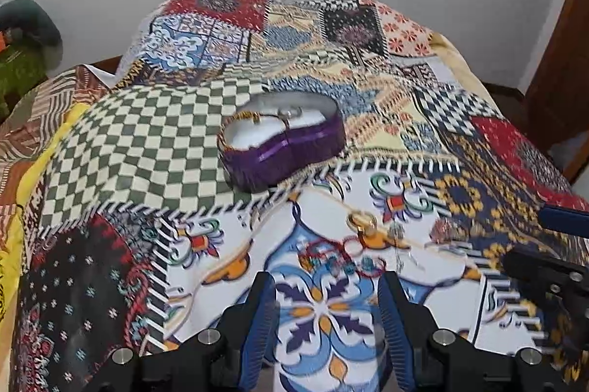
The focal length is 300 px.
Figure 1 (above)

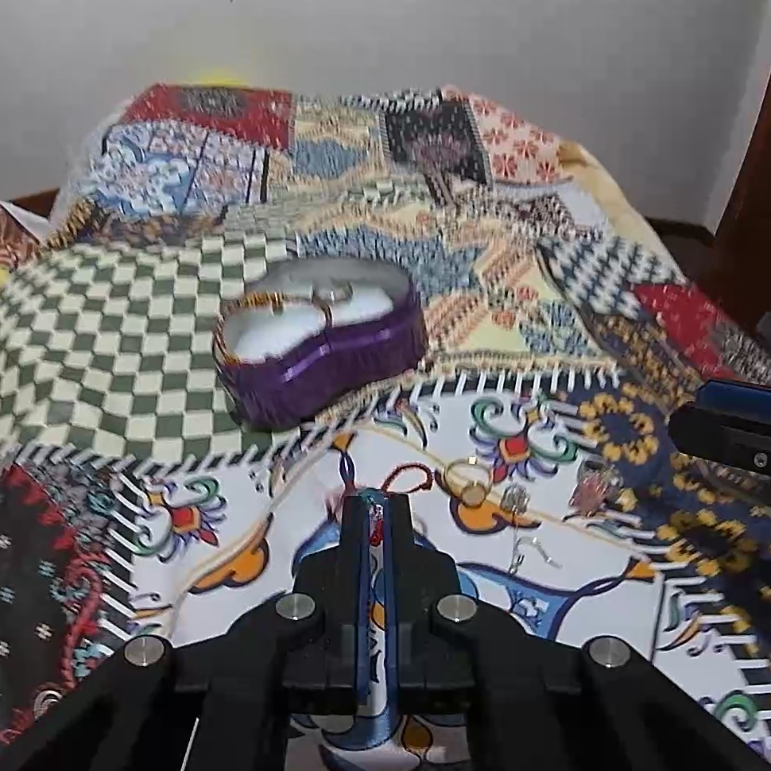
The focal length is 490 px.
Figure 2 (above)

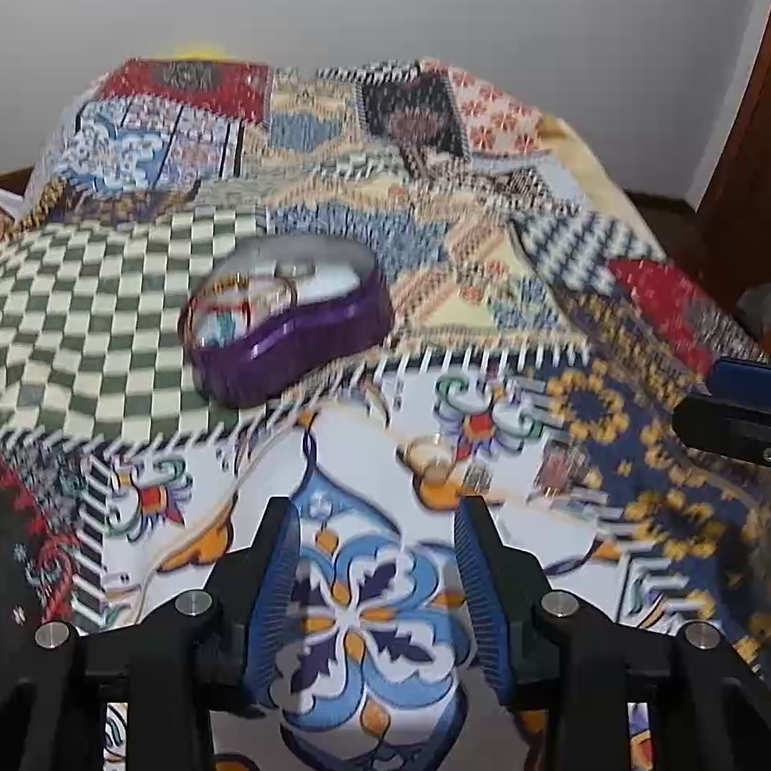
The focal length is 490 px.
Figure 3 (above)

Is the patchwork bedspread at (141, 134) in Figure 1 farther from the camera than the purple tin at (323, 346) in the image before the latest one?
Yes.
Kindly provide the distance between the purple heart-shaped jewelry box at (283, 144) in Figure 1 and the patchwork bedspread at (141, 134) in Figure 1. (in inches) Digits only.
6
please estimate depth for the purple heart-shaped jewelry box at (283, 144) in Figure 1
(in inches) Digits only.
8
